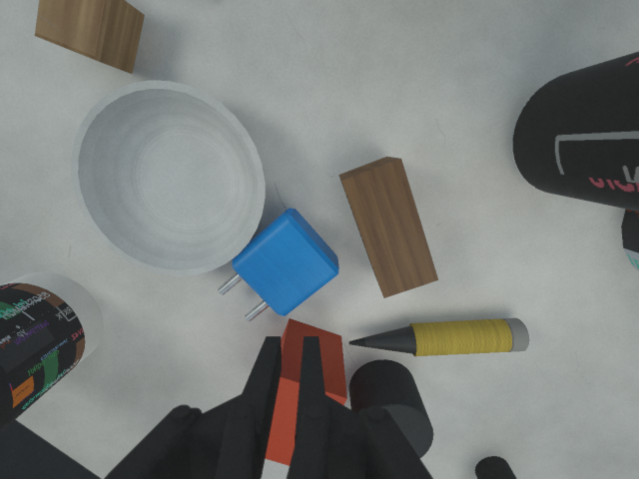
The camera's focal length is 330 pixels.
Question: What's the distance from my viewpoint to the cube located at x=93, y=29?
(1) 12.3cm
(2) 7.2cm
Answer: 1

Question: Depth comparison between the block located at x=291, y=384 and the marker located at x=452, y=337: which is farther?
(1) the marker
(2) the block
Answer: 1

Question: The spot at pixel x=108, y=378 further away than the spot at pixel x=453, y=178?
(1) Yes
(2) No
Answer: 1

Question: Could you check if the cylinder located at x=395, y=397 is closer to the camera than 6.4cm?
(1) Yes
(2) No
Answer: 2

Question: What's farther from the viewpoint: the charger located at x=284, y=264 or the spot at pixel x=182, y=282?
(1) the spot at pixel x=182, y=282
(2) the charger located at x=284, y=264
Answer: 1

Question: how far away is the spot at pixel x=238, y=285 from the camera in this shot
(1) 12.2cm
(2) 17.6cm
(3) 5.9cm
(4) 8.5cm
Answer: 2

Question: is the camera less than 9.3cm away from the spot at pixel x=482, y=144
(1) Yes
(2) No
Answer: 2

